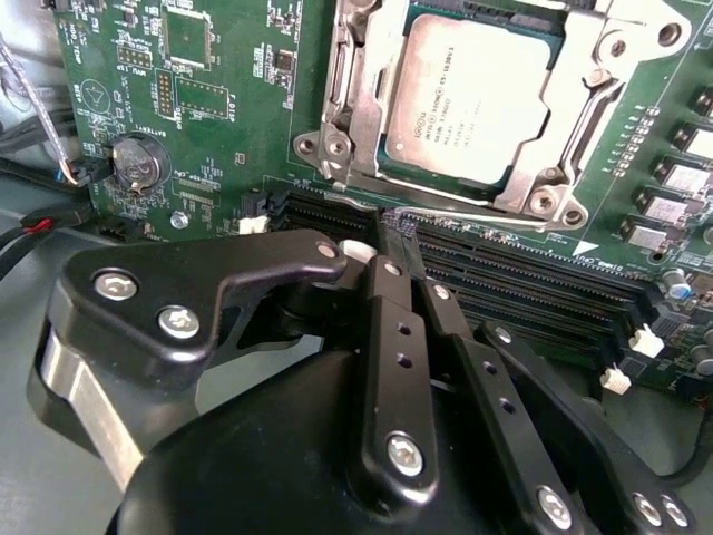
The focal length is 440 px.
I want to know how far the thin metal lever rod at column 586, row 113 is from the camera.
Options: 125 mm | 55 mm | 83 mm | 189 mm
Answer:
125 mm
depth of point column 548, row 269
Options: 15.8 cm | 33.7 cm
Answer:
15.8 cm
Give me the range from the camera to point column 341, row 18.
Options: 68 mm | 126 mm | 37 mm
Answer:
126 mm
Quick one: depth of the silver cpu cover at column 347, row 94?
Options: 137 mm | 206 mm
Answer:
137 mm
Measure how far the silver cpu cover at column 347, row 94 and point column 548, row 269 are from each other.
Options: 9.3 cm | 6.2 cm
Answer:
9.3 cm
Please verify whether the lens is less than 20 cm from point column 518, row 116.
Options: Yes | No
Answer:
Yes
